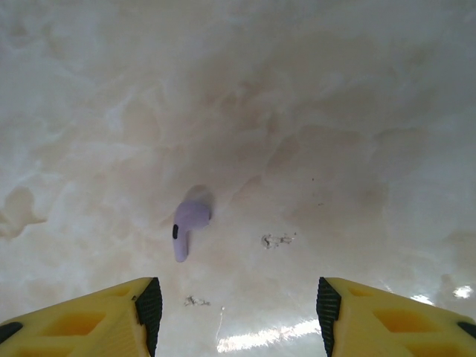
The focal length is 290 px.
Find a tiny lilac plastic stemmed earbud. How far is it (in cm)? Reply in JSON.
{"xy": [192, 213], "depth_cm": 13.6}
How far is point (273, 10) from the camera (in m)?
0.13
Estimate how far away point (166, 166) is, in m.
0.15
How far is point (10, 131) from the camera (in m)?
0.18
